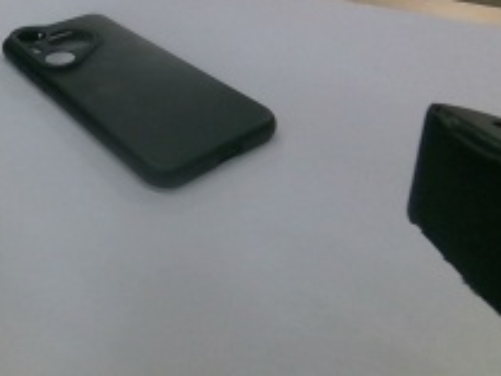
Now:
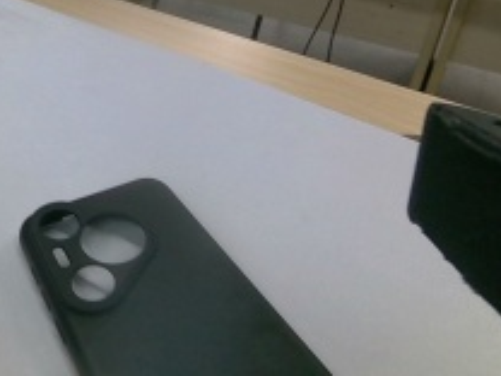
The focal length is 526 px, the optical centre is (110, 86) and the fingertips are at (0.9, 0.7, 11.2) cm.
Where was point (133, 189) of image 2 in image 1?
[84, 19]
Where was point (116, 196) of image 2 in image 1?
[73, 23]
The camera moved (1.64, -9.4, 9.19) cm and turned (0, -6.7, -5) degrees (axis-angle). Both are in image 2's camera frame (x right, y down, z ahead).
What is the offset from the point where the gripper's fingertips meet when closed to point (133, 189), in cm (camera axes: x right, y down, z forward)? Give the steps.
In image 1: (84, 19)
Lens distortion: small
Corrected for the turn = (84, 19) rotated by (0, 6.7, 5) degrees = (151, 20)
Parallax in y = 20 − 189 = -169 px
Pixels from centre = 20 − 86 = -66 px
Depth = (focal length × move down − pixels from centre × move ahead) ÷ parallax = (526 × (-9.4) − (-66) × 9.19) ÷ (-169) = (-4944.4 − (-606.54)) ÷ (-169) = -4337.86 ÷ (-169) = 25.7 cm
Right of the camera = (x − centre x) × depth ÷ focal length = (133 − 110) × 25.7 ÷ 526 = 1.1 cm
Down from the camera = (y − centre y) × depth ÷ focal length = (189 − 86) × 25.7 ÷ 526 = 5.0 cm
From the fingertips = (right, down, depth) − fingertips = (1.1, 5.0, 25.7) − (0.9, 0.7, 11.2) = (0.2, 4.3, 14.5) cm
Between the fingers? no
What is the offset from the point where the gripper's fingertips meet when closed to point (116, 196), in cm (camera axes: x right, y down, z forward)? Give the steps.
In image 1: (73, 23)
Lens distortion: small
Corrected for the turn = (73, 23) rotated by (0, 6.7, 5) degrees = (140, 23)
Parallax in y = 23 − 196 = -173 px
Pixels from centre = 23 − 86 = -63 px
Depth = (focal length × move down − pixels from centre × move ahead) ÷ parallax = (526 × (-9.4) − (-63) × 9.19) ÷ (-173) = (-4944.4 − (-578.97)) ÷ (-173) = -4365.43 ÷ (-173) = 25.2 cm
Right of the camera = (x − centre x) × depth ÷ focal length = (116 − 110) × 25.2 ÷ 526 = 0.3 cm
Down from the camera = (y − centre y) × depth ÷ focal length = (196 − 86) × 25.2 ÷ 526 = 5.3 cm
From the fingertips = (right, down, depth) − fingertips = (0.3, 5.3, 25.2) − (0.9, 0.7, 11.2) = (-0.6, 4.6, 14.0) cm
Between the fingers? no
